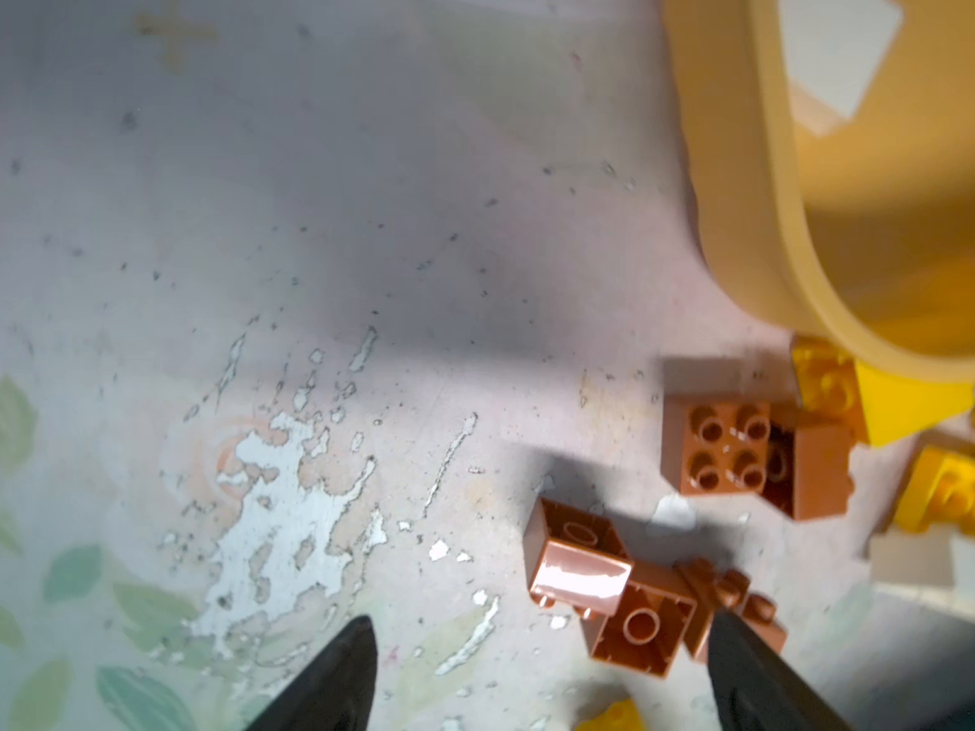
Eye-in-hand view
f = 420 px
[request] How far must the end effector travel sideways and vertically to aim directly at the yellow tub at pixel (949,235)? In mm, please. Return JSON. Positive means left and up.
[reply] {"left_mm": -157, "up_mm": 62}
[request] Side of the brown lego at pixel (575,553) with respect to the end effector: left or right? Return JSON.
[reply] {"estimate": "right"}
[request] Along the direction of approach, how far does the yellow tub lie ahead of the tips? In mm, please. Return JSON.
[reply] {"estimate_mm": 104}
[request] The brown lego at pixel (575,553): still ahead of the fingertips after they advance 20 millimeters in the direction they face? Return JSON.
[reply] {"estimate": true}
